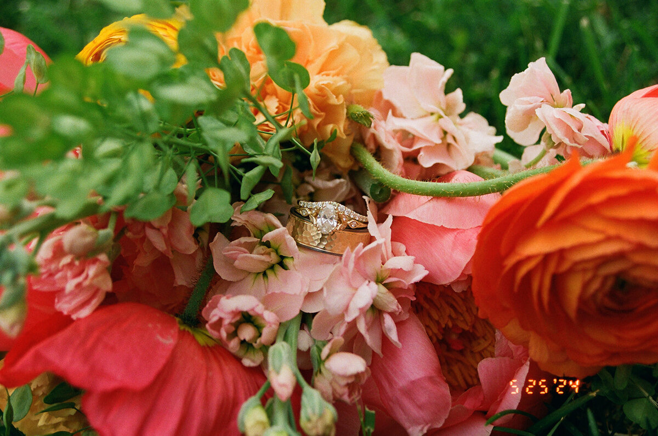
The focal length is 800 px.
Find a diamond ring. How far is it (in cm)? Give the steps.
Pixel: (331, 216)
Opposite edges: (296, 208), (367, 223)
Size in the image = √((367 - 296)² + (223 - 208)²) = 73 px
Real size ≈ 1.8 cm
Depth = focal length · real size / size in the image = 800 · 1.8 / 73 = 19.7 cm
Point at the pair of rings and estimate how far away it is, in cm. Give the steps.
Pixel: (327, 227)
Opposite edges: (287, 220), (369, 235)
Size in the image = √((369 - 287)² + (235 - 220)²) = 83 px
Real size ≈ 2.1 cm
Depth = focal length · real size / size in the image = 800 · 2.1 / 83 = 20.2 cm
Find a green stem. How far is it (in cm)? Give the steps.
Pixel: (440, 186)
Opposite edges: (361, 164), (555, 168)
Size in the image = √((555 - 361)² + (168 - 164)²) = 194 px
Real size ≈ 4.8 cm
Depth = focal length · real size / size in the image = 800 · 4.8 / 194 = 19.8 cm
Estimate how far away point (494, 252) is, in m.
0.17
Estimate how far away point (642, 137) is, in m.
0.19
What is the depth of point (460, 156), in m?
0.22
